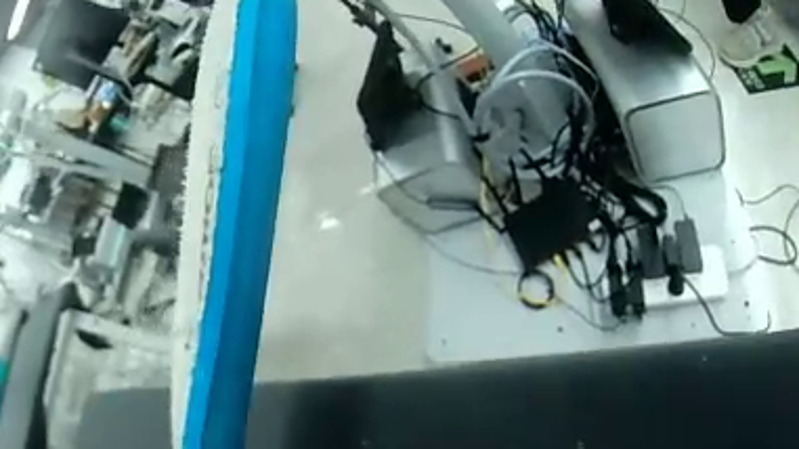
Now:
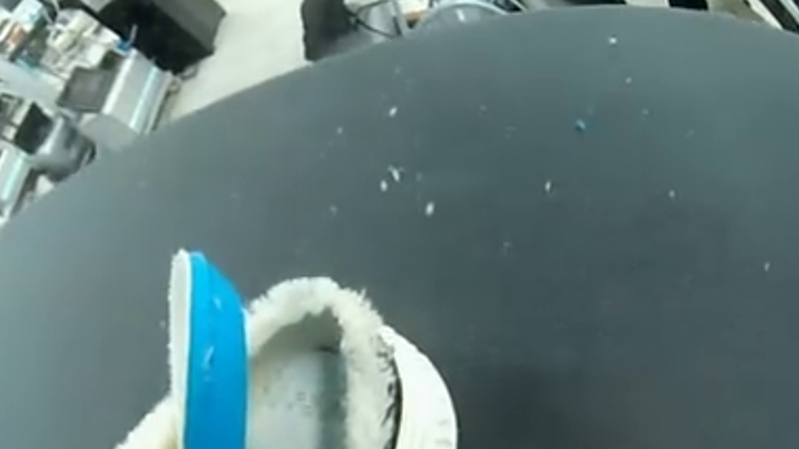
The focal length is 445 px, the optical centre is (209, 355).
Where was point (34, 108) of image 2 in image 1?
[127, 185]
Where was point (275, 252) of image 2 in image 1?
out of view
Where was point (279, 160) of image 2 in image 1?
out of view
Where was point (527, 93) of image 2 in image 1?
out of view
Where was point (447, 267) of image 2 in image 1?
out of view
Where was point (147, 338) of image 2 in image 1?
out of view
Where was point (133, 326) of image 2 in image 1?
out of view
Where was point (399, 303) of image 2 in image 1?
out of view
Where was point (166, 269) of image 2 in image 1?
out of view
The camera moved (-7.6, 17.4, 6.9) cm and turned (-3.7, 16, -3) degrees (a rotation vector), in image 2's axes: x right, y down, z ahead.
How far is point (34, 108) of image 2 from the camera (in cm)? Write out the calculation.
In image 1: (127, 185)
Lens distortion: too large to triangulate
Estimated depth ~ 192.7 cm
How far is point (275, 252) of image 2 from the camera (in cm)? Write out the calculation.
In image 1: out of view, so can't triangulate
Estimated depth ~ 19.6 cm
